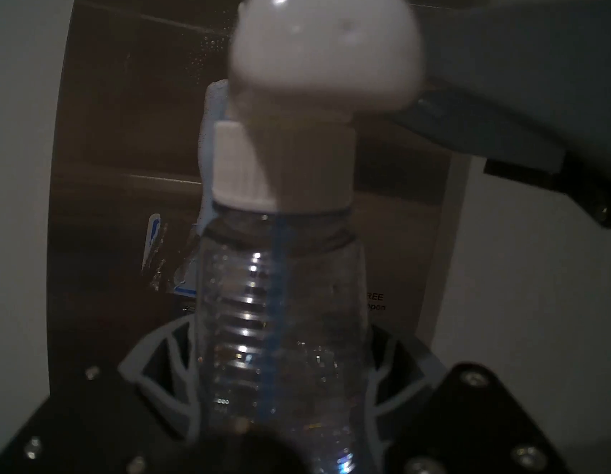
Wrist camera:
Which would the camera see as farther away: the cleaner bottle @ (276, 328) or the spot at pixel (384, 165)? the spot at pixel (384, 165)
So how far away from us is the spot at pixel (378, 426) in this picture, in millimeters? ~74 millimeters
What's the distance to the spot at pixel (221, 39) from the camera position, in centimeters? ~22.8 centimeters
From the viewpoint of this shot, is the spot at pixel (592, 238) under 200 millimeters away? no
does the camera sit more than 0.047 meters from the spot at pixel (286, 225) yes
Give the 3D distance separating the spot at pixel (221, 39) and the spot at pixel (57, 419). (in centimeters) ~24.3 centimeters
